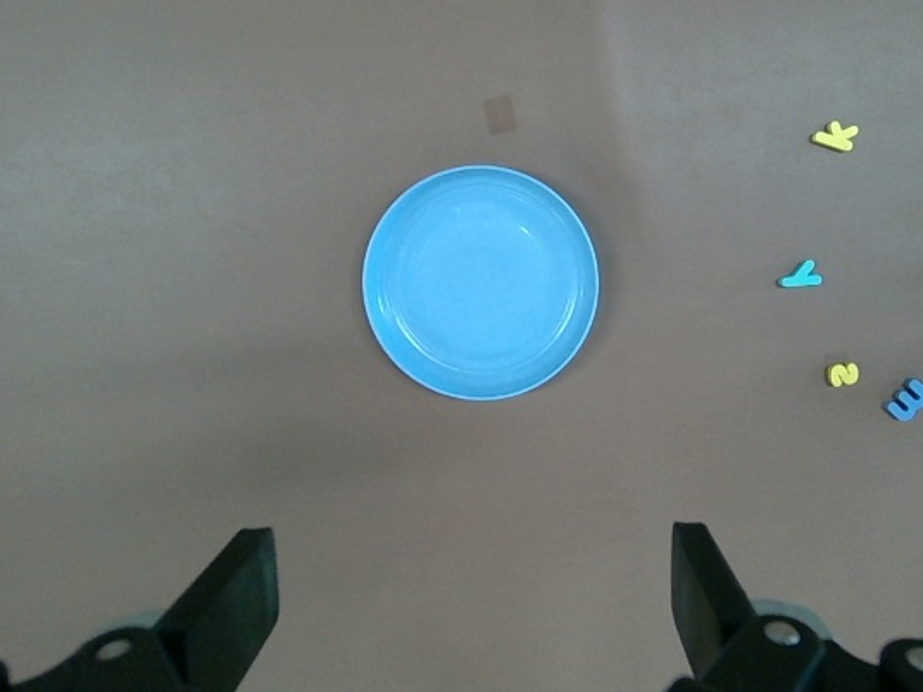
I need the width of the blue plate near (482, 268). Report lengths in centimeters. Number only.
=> 20
